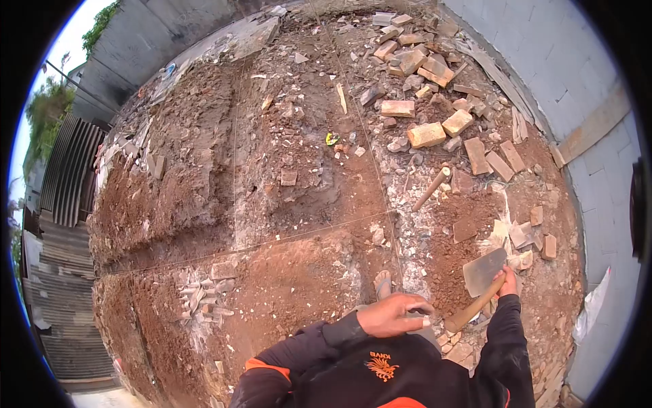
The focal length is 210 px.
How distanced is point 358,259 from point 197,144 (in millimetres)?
1642

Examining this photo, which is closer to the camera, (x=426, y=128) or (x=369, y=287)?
(x=426, y=128)

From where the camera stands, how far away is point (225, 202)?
166.2 centimetres

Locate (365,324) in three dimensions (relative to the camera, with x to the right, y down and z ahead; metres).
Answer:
(0.060, 0.187, 0.302)

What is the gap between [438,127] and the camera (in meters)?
1.048

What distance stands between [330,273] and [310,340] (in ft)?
2.613

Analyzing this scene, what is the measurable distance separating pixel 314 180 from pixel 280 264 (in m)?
0.539

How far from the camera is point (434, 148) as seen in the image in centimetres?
114.0

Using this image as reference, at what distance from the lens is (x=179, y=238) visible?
1.773 m

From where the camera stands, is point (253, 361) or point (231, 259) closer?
point (253, 361)

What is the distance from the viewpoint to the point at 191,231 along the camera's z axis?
5.402 feet

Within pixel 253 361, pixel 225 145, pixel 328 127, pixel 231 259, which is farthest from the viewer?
pixel 225 145

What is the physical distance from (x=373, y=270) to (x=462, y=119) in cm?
114.8

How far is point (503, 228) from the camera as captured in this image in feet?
2.846

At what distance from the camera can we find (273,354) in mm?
308

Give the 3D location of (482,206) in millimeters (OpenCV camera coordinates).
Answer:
(873, -18, 952)

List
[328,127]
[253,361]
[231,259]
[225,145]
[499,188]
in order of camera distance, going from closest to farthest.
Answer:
[253,361], [499,188], [231,259], [328,127], [225,145]

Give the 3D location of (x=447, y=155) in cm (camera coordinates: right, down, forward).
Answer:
(72.9, -33.3, 110.4)

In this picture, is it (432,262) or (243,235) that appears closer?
(432,262)

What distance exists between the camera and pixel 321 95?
164.8cm

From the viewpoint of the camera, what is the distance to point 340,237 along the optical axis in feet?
3.956

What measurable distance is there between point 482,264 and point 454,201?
0.410 m

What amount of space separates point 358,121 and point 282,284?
1281 millimetres
